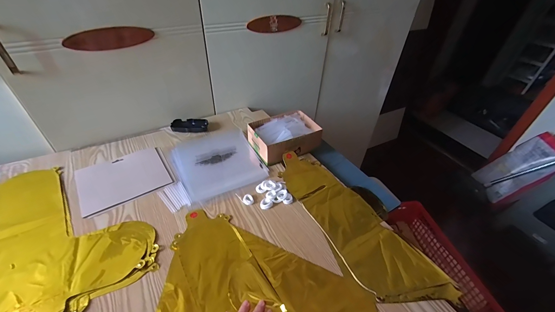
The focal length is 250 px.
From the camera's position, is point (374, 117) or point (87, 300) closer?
point (87, 300)

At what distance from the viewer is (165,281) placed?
44.6 cm

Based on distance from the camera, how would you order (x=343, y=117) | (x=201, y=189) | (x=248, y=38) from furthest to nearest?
(x=343, y=117) > (x=248, y=38) > (x=201, y=189)

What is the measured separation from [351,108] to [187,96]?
3.326ft

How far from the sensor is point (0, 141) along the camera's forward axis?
850 mm

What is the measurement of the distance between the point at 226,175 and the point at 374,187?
0.411m

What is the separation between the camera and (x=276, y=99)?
101.5 cm

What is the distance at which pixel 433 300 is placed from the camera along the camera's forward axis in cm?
44.3

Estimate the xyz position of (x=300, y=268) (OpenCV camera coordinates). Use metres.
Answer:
(0.044, 0.217, 0.476)

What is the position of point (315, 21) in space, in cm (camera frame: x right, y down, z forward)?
(13.3, -47.5, 87.3)

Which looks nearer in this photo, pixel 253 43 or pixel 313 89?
pixel 253 43

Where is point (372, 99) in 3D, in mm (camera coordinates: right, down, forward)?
(590, -347, 1528)

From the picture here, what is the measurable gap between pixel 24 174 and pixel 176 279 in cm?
51.4

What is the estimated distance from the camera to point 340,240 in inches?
20.59

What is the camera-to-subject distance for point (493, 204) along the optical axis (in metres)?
1.720

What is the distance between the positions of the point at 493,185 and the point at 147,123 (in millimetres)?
2154

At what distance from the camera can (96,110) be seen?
0.687 meters

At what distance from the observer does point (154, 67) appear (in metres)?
0.707

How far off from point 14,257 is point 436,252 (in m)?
1.198

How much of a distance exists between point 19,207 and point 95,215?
173 millimetres

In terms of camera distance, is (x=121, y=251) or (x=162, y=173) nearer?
(x=121, y=251)

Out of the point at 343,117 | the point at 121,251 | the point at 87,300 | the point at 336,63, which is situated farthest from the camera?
the point at 343,117

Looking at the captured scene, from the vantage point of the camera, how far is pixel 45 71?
22.84 inches
